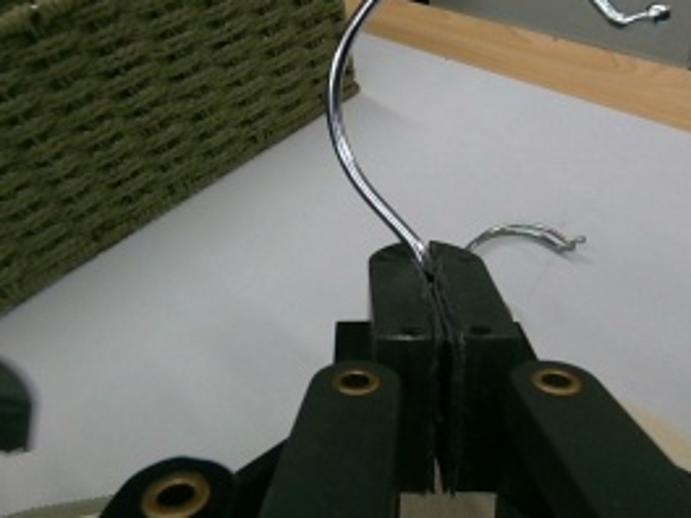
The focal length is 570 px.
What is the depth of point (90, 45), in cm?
25.2
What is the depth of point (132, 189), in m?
0.296
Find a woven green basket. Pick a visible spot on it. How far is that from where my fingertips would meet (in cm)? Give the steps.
Where the fingertips would meet: pixel (415, 289), depth ≈ 11.2 cm
Woven green basket: pixel (27, 134), depth ≈ 25.0 cm
Ahead = object depth - fingertip depth = 25.0 - 11.2 = 13.8 cm
Right of the fingertips ≈ -16.1 cm
Down from the fingertips ≈ -6.0 cm
Total distance = sqrt(ahead^2 + right^2 + down^2) = sqrt(13.8^2 + (-16.1)^2 + (-6.0)^2) = 22.0 cm
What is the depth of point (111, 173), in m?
0.285
